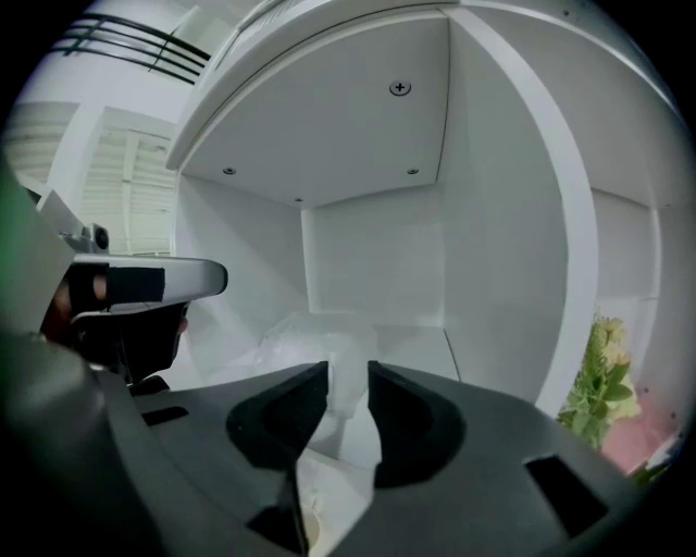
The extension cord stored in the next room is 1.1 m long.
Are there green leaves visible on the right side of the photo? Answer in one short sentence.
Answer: Yes, there are green leaves on the right side.
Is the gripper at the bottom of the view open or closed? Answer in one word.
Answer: Open
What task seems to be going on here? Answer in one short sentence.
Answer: A gripper seems to be handling a translucent, plastic-looking item in a white compartment.
How far does the camera sit from the shelf @ (489, 250) in centimeters? Digits only.
Answer: 7.6
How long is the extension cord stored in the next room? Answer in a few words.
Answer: 1.1 m
